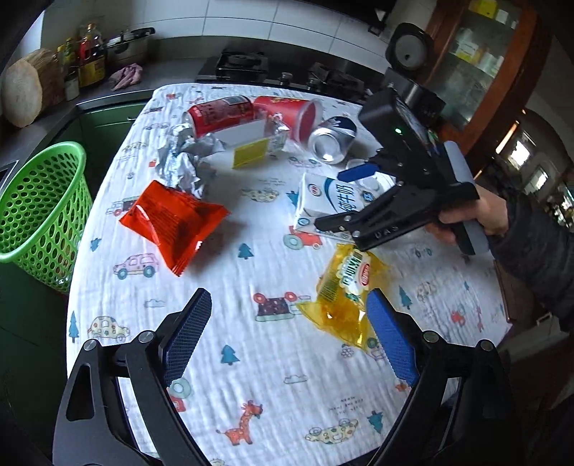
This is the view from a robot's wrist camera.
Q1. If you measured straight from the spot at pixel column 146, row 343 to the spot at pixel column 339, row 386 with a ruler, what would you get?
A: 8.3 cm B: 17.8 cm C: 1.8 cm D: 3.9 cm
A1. B

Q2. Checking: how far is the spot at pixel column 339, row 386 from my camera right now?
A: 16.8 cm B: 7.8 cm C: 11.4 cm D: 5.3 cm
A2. A

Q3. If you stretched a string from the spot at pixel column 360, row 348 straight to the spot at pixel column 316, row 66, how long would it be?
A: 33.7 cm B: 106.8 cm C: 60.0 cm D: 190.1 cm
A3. B

